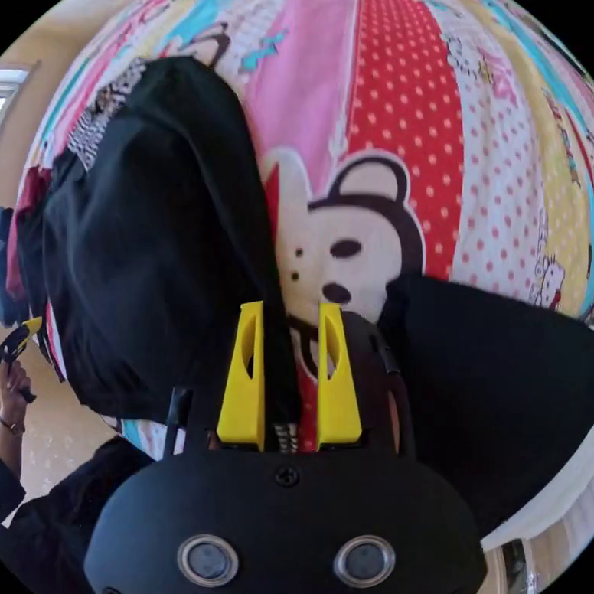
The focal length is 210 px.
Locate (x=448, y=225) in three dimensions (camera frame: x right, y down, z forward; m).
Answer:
(0.111, -0.053, 0.130)

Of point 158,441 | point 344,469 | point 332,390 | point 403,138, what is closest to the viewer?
point 344,469

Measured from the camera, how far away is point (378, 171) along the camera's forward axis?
13.8 centimetres

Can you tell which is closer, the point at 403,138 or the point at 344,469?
the point at 344,469

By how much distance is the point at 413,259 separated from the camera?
14.2 cm

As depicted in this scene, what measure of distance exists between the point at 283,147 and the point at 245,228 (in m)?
0.075

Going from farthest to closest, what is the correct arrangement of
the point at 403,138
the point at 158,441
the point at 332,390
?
the point at 158,441, the point at 403,138, the point at 332,390

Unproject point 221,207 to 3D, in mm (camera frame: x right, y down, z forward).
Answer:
(-59, -73, 157)

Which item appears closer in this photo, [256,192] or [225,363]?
[225,363]

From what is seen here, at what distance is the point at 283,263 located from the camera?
168 mm

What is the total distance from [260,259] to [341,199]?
0.076 metres

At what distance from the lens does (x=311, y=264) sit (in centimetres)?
16.2

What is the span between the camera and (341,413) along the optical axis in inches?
2.49

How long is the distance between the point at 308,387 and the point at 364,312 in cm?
8.2

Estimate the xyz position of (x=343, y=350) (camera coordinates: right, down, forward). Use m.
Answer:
(0.019, 0.022, 0.086)

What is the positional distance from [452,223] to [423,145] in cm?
6.3

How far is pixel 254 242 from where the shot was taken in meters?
0.160

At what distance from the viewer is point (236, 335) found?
92mm

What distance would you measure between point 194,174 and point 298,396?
223 mm

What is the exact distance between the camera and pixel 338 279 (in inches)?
6.26

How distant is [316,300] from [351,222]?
6.4 cm

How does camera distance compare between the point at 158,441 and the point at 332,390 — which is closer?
the point at 332,390

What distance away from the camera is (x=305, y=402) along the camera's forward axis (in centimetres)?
18.1
